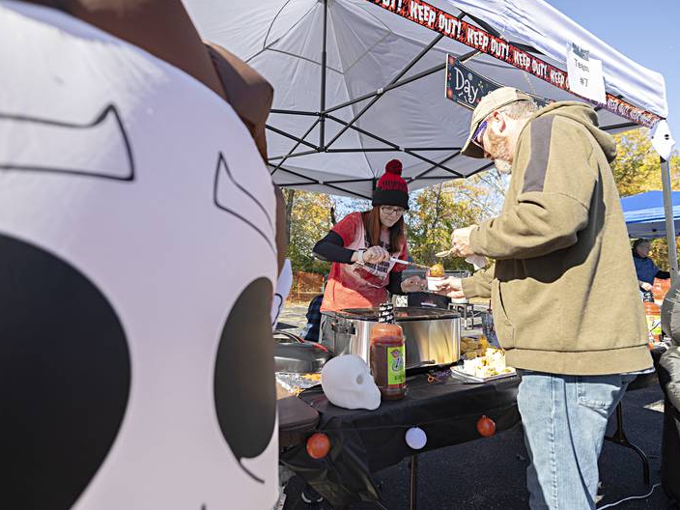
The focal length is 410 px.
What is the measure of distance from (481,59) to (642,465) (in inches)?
125

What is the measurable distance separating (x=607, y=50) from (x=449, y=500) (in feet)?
9.97

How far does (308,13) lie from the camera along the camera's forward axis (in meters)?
3.19

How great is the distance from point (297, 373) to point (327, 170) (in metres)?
4.07

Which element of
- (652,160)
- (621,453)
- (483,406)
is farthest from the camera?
(652,160)

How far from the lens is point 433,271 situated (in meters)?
1.91

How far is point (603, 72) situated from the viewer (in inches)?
108

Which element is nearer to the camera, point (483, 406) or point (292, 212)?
point (483, 406)

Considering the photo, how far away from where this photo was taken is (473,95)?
110 inches

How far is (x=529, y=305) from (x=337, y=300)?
4.33 ft

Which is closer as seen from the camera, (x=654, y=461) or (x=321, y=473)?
(x=321, y=473)

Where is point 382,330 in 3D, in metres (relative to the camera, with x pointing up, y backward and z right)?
(-0.26, -1.39, 0.15)

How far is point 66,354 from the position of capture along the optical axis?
0.35 metres

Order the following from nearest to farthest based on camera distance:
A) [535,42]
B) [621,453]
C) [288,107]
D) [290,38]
[535,42] < [621,453] < [290,38] < [288,107]

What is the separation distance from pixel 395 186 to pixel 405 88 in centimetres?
183

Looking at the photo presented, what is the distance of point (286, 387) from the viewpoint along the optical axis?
1.50 m

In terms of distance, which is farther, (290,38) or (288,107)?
(288,107)

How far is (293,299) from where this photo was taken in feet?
44.1

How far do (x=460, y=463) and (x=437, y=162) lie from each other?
11.2 ft

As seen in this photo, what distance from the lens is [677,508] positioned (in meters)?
2.16

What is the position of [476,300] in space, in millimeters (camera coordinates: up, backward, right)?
(-1546, -13803, 4598)

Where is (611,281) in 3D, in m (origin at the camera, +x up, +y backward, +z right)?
(-0.08, -1.18, 0.79)

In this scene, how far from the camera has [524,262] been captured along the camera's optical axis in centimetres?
127
